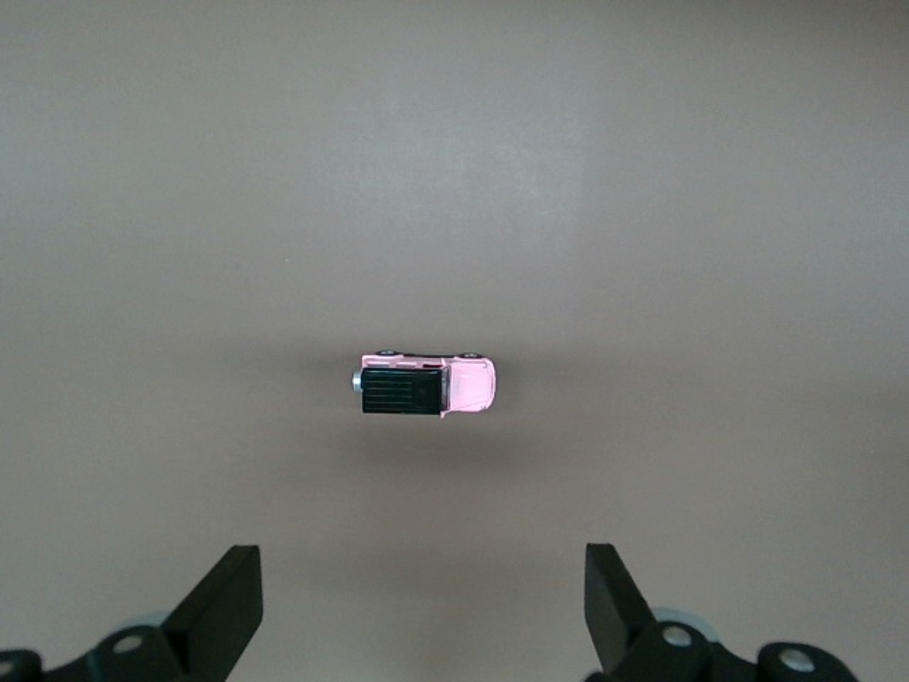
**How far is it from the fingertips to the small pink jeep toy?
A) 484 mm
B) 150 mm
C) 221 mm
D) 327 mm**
D

